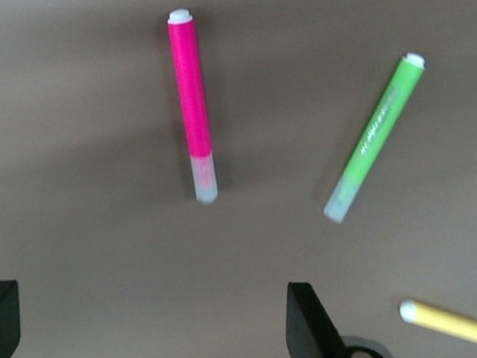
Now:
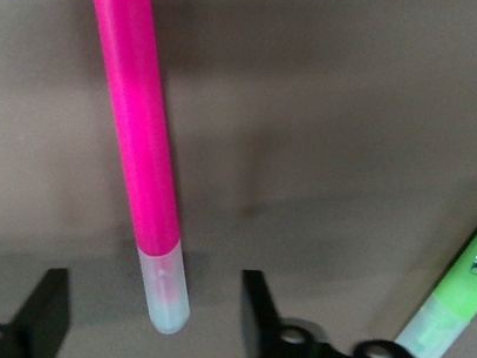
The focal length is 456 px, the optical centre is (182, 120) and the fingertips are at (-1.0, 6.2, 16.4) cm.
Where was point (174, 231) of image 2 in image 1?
[208, 143]
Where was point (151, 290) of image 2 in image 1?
[197, 178]
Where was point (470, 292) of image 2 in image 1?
[362, 166]
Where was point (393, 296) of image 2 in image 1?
[324, 174]
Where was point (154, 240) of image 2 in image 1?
[199, 148]
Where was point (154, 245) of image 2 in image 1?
[199, 151]
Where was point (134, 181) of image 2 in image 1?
[189, 117]
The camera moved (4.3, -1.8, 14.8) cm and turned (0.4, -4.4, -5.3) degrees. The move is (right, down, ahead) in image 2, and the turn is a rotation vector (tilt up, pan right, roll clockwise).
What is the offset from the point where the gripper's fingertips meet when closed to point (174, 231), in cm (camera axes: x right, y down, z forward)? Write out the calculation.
Match in image 1: (208, 143)
Lens distortion: small
With the camera's turn undone = (208, 143) rotated by (-0.4, 4.4, 5.3) degrees = (241, 150)
Shift in y = 150 − 231 = -81 px
Pixels from centre = 150 − 120 = 30 px
Depth = (focal length × move down − pixels from centre × move ahead) / shift = (456 × (-1.8) − 30 × 14.8) / (-81) = (-820.8 − 444) / (-81) = -1264.8 / (-81) = 15.6 cm
Right of the camera = (x − centre x) × depth / focal length = (174 − 182) × 15.6 / 456 = -0.3 cm
Down from the camera = (y − centre y) × depth / focal length = (231 − 120) × 15.6 / 456 = 3.8 cm
Offset = (right, down, depth) − fingertips = (-0.3, 3.8, 15.6) − (-1.0, 6.2, 16.4) = (0.7, -2.4, -0.8) cm
Between the fingers? no
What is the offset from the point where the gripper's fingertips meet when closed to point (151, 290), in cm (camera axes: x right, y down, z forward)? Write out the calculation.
Match in image 1: (197, 178)
Lens distortion: small
With the camera's turn undone = (197, 178) rotated by (-0.4, 4.4, 5.3) degrees = (227, 184)
Shift in y = 184 − 290 = -106 px
Pixels from centre = 184 − 120 = 64 px
Depth = (focal length × move down − pixels from centre × move ahead) / shift = (456 × (-1.8) − 64 × 14.8) / (-106) = (-820.8 − 947.2) / (-106) = -1768 / (-106) = 16.7 cm
Right of the camera = (x − centre x) × depth / focal length = (151 − 182) × 16.7 / 456 = -1.1 cm
Down from the camera = (y − centre y) × depth / focal length = (290 − 120) × 16.7 / 456 = 6.2 cm
Offset = (right, down, depth) − fingertips = (-1.1, 6.2, 16.7) − (-1.0, 6.2, 16.4) = (-0.1, 0.0, 0.3) cm
Between the fingers? yes
